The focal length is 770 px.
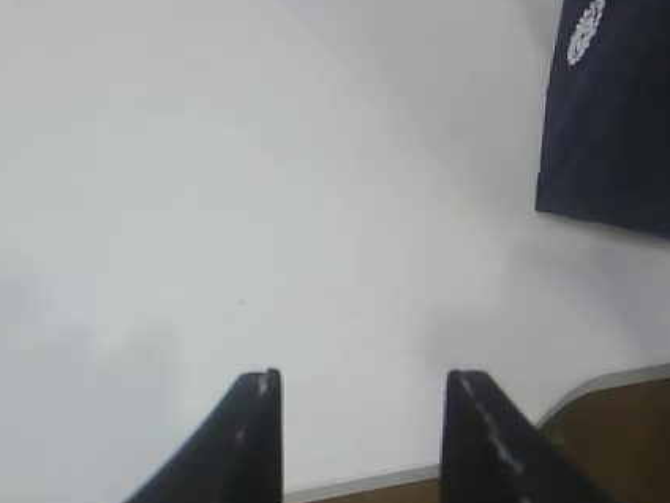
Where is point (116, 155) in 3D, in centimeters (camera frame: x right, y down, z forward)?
(-11.9, -5.2, 42.3)

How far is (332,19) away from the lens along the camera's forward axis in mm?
477

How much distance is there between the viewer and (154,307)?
0.37 m

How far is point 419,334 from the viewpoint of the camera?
35.8 cm

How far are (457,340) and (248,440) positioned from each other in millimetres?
271

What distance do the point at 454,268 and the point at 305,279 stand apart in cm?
7.2

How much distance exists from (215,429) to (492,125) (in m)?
0.35

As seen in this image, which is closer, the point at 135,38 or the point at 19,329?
the point at 19,329

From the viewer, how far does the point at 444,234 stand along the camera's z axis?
38.7 cm

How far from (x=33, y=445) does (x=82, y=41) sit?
0.25 m

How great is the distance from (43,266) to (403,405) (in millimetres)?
188

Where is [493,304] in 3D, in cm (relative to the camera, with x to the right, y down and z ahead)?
(7.5, 2.5, 36.5)

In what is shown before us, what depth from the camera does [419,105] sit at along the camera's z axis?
434mm

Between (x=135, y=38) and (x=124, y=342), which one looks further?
(x=135, y=38)

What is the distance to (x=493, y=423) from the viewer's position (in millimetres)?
98

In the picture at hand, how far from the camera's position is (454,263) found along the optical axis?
0.38m

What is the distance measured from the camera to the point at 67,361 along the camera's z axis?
35.7 cm

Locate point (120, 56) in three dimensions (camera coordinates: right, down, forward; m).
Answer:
(-0.128, -0.117, 0.466)

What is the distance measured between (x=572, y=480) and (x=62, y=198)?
367 millimetres

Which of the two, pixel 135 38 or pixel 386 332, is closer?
pixel 386 332

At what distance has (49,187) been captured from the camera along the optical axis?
1.354 feet
